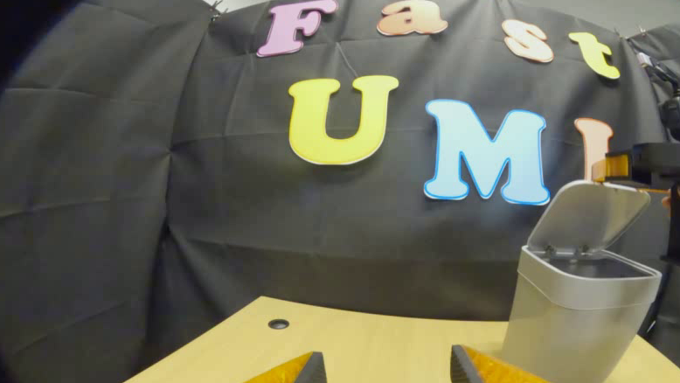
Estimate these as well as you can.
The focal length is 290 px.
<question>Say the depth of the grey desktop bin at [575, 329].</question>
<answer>0.235 m</answer>
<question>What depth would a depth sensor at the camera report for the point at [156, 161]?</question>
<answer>0.901 m</answer>
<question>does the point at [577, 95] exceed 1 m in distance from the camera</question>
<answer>Nope</answer>
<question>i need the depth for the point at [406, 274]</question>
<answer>0.725 m</answer>
